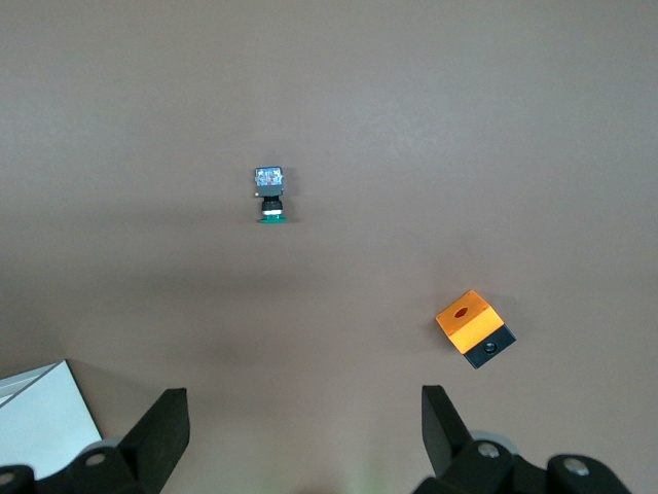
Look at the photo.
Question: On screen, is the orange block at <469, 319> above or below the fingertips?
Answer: The orange block at <469, 319> appears above the fingertips in the picture.

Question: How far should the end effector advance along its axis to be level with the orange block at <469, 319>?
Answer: 37.7 centimeters more.

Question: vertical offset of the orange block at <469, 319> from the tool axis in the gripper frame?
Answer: It's 8.3 centimeters down in the gripper's frame.

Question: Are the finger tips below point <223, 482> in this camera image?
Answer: No.

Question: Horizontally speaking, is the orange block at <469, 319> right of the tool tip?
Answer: Yes

